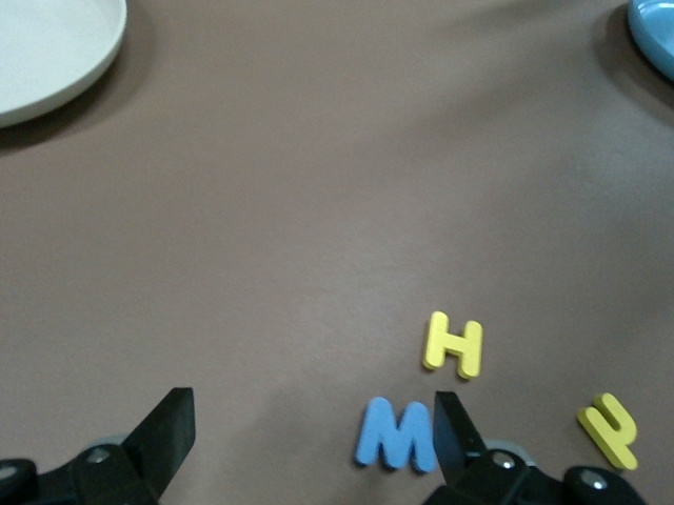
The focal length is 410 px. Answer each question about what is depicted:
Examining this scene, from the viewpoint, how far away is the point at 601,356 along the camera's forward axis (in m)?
0.243

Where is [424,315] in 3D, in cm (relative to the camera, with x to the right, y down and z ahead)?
(4.9, 3.4, 23.8)

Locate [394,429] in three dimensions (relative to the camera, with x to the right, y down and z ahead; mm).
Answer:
(26, 85, 199)

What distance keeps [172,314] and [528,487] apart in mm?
182

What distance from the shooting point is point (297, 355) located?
21.6 cm

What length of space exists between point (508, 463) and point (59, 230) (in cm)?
24.6

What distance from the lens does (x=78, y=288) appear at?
215 mm

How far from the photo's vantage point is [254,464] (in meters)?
0.191

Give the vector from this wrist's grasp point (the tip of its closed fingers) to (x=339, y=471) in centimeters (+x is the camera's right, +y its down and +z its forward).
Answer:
(1.0, 4.1, 3.0)

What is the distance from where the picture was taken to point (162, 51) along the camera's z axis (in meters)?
0.303

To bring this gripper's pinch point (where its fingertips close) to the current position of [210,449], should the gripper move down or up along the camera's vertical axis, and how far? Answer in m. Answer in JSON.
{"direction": "down", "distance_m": 0.029}

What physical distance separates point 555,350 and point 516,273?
5.2 centimetres

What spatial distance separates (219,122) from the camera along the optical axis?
28.1 centimetres

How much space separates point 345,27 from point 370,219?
0.634 ft

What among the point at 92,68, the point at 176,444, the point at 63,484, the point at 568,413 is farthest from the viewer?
the point at 92,68

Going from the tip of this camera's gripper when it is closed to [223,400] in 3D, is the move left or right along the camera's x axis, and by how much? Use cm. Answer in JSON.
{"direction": "left", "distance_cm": 4.7}

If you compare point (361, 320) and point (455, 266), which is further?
point (455, 266)

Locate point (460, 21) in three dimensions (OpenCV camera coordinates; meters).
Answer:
(0.112, -0.220, 0.378)

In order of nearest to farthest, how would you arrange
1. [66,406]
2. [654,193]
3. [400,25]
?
[66,406]
[654,193]
[400,25]

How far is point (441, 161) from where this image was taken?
0.968 ft

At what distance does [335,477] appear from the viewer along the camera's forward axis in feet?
0.633

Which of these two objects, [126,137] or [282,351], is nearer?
[282,351]

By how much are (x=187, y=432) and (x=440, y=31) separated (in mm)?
376

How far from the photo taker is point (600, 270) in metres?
0.271

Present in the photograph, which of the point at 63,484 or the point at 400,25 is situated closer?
the point at 63,484

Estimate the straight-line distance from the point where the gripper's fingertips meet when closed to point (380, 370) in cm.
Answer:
6.4

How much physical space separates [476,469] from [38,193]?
26.7 centimetres
